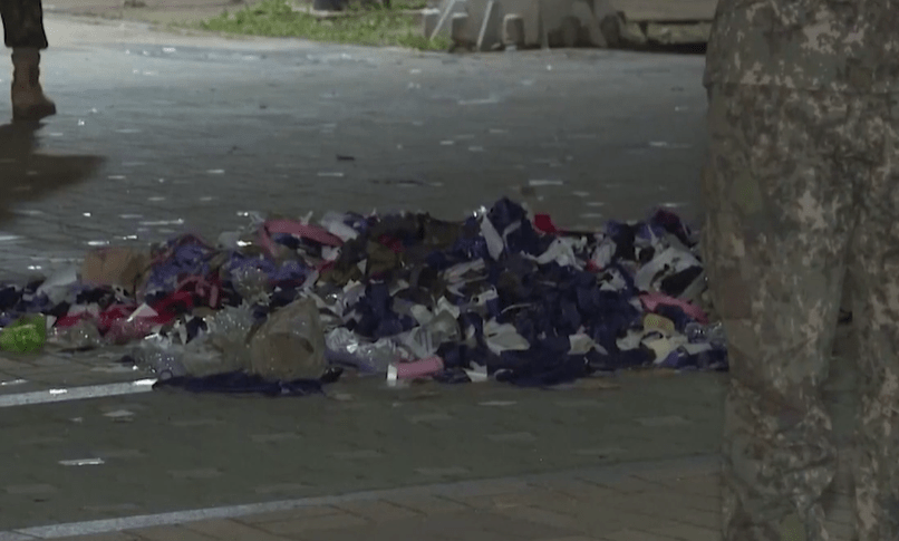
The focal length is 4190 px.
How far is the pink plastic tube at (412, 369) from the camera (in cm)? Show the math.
Edge pixels: (386, 375), (443, 363)
Actual span ≈ 18.6 cm
Apparent span = √((443 − 386)² + (375 − 363)²) = 58 px
Depth = focal length × actual span / apparent span = 4190 × 18.6 / 58 = 1343.7 cm
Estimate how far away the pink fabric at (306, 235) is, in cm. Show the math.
Edge pixels: (261, 243), (338, 237)
Actual span ≈ 29.5 cm
Apparent span = √((338 − 261)² + (243 − 237)²) = 77 px
Depth = focal length × actual span / apparent span = 4190 × 29.5 / 77 = 1605.3 cm
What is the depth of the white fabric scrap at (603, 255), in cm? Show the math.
Edge pixels: (611, 240), (596, 268)
Actual span ≈ 11.7 cm
Apparent span = √((611 − 596)² + (268 − 240)²) = 32 px
Depth = focal length × actual span / apparent span = 4190 × 11.7 / 32 = 1532.0 cm
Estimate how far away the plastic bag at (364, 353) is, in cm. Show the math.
Edge pixels: (325, 335), (403, 354)
Actual span ≈ 26.1 cm
Apparent span = √((403 − 325)² + (354 − 335)²) = 80 px
Depth = focal length × actual span / apparent span = 4190 × 26.1 / 80 = 1367.0 cm
